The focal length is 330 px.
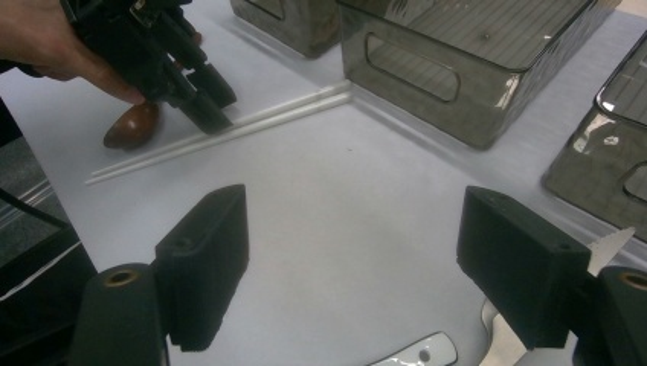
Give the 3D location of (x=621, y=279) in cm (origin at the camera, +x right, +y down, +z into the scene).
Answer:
(5.7, 1.8, 6.3)

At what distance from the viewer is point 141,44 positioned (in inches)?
8.23

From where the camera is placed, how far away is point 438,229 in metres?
0.226

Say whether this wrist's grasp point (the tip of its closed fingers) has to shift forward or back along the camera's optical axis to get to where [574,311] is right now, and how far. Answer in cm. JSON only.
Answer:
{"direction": "back", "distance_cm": 4.3}

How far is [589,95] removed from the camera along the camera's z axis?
272 millimetres

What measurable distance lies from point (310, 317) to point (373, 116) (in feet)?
0.568

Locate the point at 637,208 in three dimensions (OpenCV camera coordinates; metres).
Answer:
(0.181, 0.014, 0.189)

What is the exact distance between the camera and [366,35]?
0.255 metres

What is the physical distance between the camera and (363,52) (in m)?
0.273

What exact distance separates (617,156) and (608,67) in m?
0.164

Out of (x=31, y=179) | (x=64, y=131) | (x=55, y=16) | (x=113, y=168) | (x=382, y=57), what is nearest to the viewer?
(x=55, y=16)

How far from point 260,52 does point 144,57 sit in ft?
0.546

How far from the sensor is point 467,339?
18.8cm

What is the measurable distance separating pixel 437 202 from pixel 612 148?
0.101 m

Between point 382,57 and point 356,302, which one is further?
point 382,57

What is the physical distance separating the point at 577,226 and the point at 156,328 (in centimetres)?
25.2

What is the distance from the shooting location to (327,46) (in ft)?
1.125

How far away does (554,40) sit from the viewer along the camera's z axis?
7.96 inches

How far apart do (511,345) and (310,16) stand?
294 mm

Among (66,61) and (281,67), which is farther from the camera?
(281,67)

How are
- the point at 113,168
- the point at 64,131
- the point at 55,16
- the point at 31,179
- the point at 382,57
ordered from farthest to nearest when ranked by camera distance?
the point at 31,179
the point at 64,131
the point at 113,168
the point at 382,57
the point at 55,16

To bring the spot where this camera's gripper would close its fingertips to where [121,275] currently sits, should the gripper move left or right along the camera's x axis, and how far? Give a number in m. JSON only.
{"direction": "left", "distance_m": 0.049}

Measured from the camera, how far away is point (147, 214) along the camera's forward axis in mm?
264

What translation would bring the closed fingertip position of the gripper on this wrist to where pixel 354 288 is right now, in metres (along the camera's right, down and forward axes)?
(0.012, 0.059, 0.099)

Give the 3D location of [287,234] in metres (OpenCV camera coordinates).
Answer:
(-0.025, 0.036, 0.238)

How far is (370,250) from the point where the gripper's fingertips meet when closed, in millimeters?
120
